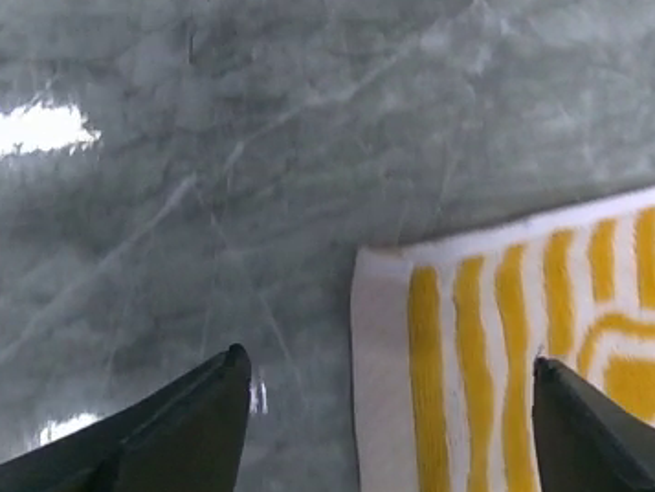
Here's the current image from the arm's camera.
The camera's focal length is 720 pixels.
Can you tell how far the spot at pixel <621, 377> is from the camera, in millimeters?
218 mm.
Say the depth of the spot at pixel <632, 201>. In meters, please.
It's 0.211 m away.
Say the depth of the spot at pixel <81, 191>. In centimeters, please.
Close to 17.9 cm.
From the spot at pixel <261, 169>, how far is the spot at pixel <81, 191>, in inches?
Just about 1.7 in.
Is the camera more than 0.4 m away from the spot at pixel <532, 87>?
Nope.
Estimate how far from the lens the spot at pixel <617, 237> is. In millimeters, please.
Its depth is about 211 mm.
